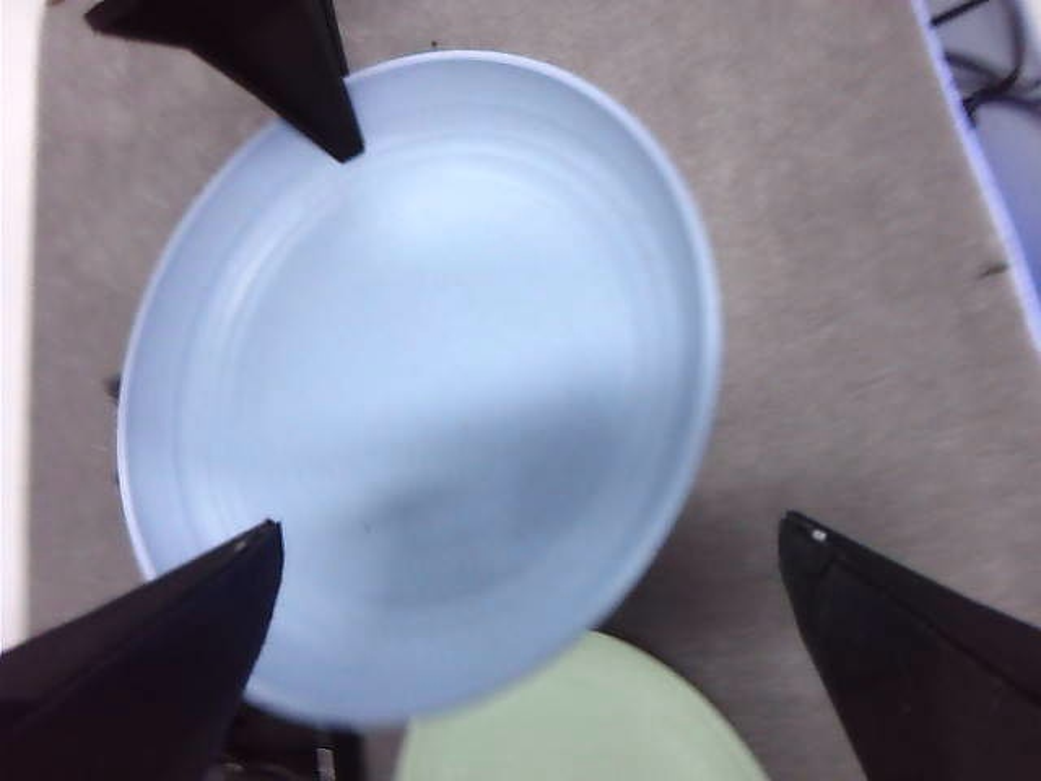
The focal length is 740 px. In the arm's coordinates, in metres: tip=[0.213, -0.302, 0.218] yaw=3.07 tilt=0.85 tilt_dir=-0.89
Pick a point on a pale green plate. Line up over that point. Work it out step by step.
Pale green plate: at (605, 715)
Going straight down, the gripper lands at: (854, 548)
Offset right in the picture ≈ -0.111 m
Offset up in the picture ≈ -0.072 m
Picture right, in the arm's axes = (cos(yaw), sin(yaw)) = (cos(3.07), sin(3.07)) = (-0.997, 0.072)
Picture up, in the arm's axes = (-sin(yaw), cos(yaw)) = (-0.072, -0.997)
Move = offset right * picture right + offset up * picture up = -0.111 * (-0.997, 0.072) + (-0.072) * (-0.072, -0.997) = (0.116, 0.064) m
Target = tip + move = (0.213, -0.302) + (0.116, 0.064) = (0.329, -0.238) m
Distance to move = sqrt(0.116^2 + 0.064^2) = 0.132 m
Lined up before the move (within 0.02 m)? 0.132 >= 0.02, so no
